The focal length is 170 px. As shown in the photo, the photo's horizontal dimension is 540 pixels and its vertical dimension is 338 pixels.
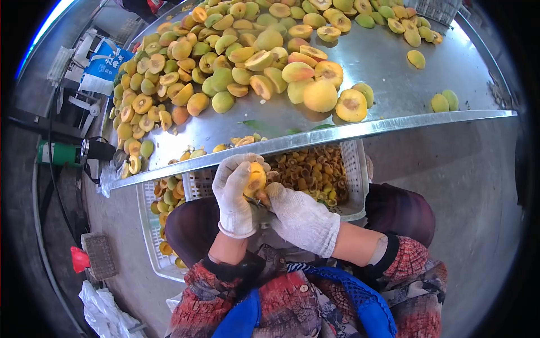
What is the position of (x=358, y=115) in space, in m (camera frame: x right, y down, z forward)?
(0.180, -0.100, 0.289)

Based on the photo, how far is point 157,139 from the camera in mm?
465

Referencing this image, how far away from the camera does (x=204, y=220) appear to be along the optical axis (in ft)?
1.242

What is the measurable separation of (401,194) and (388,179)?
0.410 m

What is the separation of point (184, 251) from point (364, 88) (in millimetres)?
530

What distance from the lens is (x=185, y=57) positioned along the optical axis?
1.202ft

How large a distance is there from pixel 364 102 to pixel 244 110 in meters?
0.269

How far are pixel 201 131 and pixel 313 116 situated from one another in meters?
0.277

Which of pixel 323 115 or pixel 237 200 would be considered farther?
pixel 323 115

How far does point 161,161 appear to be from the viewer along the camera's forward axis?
449 millimetres

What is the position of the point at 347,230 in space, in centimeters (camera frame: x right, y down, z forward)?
(11.5, 8.7, 21.1)

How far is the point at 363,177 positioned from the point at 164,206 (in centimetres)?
78.4

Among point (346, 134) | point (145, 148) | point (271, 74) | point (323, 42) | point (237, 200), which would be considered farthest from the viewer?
point (145, 148)

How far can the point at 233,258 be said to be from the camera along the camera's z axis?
0.828 feet

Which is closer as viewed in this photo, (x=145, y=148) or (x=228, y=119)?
(x=228, y=119)

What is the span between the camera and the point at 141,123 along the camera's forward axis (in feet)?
1.493

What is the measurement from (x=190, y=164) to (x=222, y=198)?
167mm

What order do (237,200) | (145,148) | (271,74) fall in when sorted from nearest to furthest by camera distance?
(237,200)
(271,74)
(145,148)

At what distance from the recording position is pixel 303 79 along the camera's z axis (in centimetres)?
28.8

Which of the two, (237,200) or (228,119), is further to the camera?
(228,119)

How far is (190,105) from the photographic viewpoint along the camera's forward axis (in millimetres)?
401

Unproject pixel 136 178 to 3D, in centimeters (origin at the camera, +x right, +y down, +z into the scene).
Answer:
(-38.7, 3.3, 40.8)

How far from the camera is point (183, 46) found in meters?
0.338
